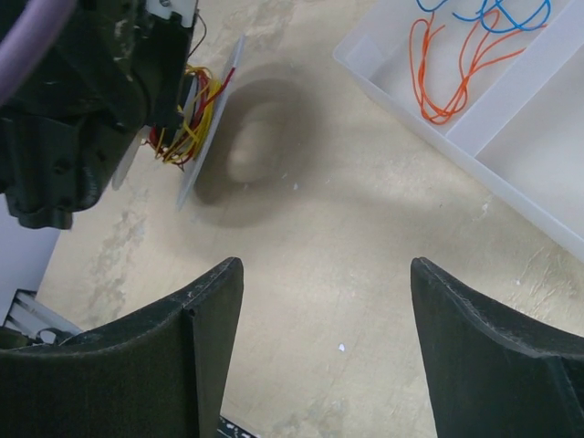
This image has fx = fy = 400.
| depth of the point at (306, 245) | 0.37 meters. |
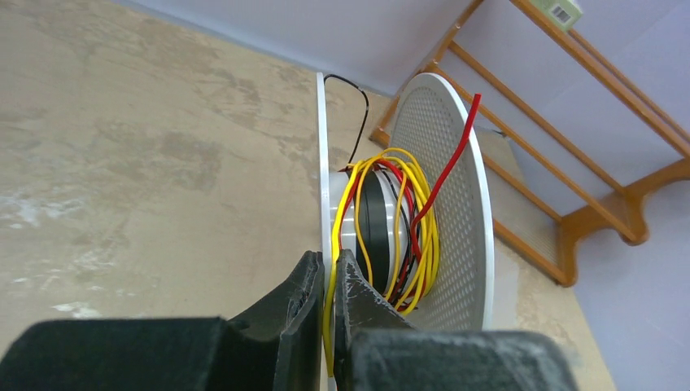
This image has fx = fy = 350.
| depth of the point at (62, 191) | 0.35 meters. |
